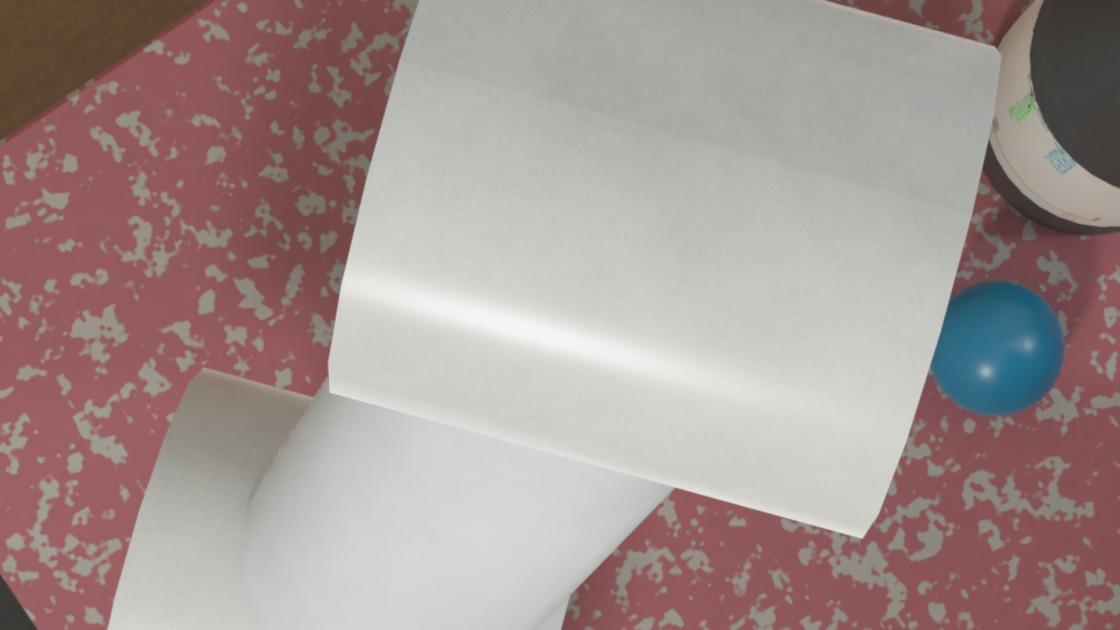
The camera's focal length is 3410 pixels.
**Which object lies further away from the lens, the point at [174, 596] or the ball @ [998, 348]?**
the ball @ [998, 348]

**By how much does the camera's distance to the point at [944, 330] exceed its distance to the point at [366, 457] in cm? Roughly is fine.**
28 cm

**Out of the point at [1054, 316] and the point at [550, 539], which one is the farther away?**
the point at [1054, 316]

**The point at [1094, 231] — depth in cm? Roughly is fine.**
108 cm

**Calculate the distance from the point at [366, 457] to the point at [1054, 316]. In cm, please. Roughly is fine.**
35 cm

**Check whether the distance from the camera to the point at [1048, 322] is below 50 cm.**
no

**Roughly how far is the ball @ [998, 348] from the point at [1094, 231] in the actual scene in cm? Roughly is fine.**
6 cm

